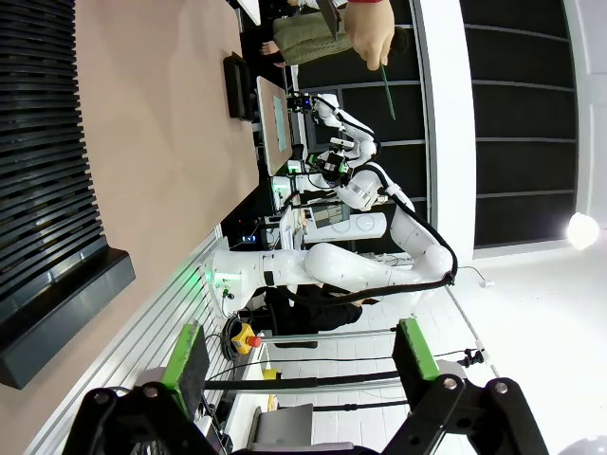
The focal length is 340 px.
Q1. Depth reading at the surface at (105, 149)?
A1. ~0.34 m

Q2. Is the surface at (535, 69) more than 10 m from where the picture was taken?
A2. no

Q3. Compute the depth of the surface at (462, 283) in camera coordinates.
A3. ~4.42 m

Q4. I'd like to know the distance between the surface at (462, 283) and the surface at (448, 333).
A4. ~1.17 m

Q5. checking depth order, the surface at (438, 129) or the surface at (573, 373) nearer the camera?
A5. the surface at (573, 373)

